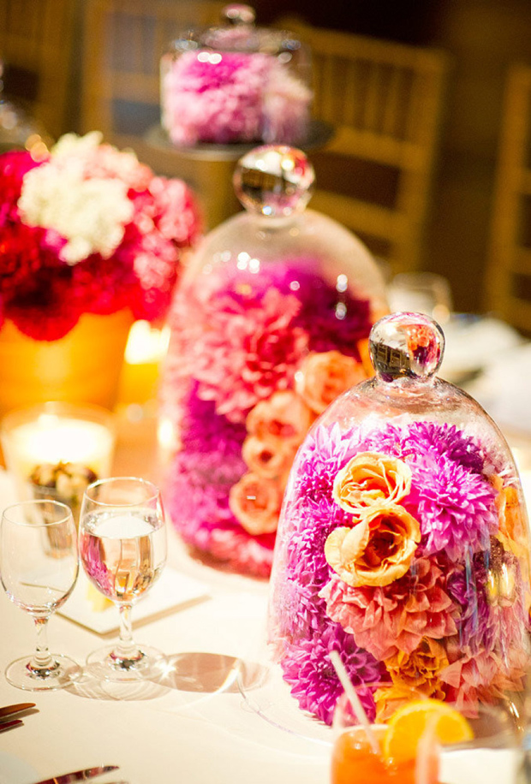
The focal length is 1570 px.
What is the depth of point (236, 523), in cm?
138.2
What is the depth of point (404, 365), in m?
1.15
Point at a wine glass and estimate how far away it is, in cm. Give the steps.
Location: (123, 564)
Edges: (122, 477), (125, 680)
Span in the image = sqrt((125 - 122)^2 + (680 - 477)^2) = 203 px
Actual span: about 15.9 cm
Distance from the camera = focal length * actual span / span in the image = 1570 * 15.9 / 203 = 123.0 cm
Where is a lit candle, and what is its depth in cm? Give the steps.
Location: (62, 443)
Edges: (10, 442), (112, 446)
Span in the image = sqrt((112 - 10)^2 + (446 - 442)^2) = 102 px
Actual span: about 9.8 cm
Distance from the camera = focal length * actual span / span in the image = 1570 * 9.8 / 102 = 150.8 cm
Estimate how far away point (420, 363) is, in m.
1.15
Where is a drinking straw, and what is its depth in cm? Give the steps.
Location: (354, 700)
Edges: (331, 650), (378, 753)
Span in the image = sqrt((378 - 331)^2 + (753 - 650)^2) = 113 px
Actual span: about 7.2 cm
Distance from the camera = focal length * actual span / span in the image = 1570 * 7.2 / 113 = 100.0 cm
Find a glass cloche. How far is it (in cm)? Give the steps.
Location: (261, 354)
Edges: (217, 556), (306, 159)
Span in the image = sqrt((306 - 217)^2 + (556 - 159)^2) = 407 px
Actual span: about 35.9 cm
Distance from the camera = focal length * actual span / span in the image = 1570 * 35.9 / 407 = 138.5 cm
